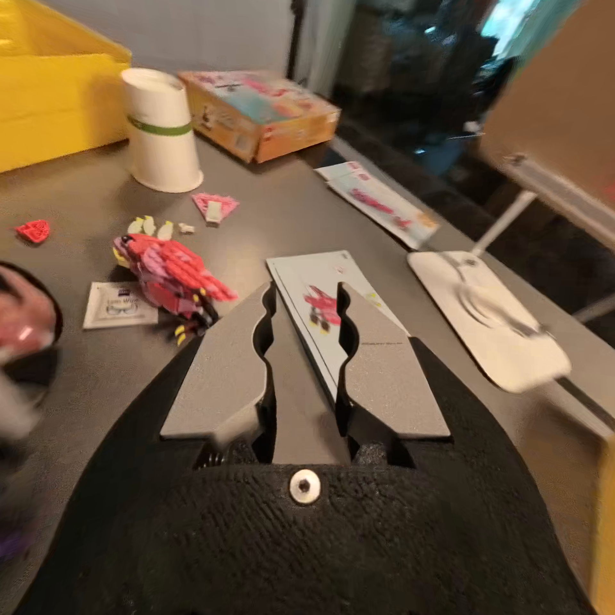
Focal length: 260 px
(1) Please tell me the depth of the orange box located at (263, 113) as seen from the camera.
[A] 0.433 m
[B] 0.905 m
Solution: A
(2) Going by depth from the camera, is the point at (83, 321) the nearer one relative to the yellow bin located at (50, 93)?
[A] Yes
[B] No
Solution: A
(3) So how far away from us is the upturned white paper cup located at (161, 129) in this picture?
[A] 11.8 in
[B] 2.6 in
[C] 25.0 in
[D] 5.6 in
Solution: A
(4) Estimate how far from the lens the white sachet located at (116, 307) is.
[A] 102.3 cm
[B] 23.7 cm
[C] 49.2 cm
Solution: B
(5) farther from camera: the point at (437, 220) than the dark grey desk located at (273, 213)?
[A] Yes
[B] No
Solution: A
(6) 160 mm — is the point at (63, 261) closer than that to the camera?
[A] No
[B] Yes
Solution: A
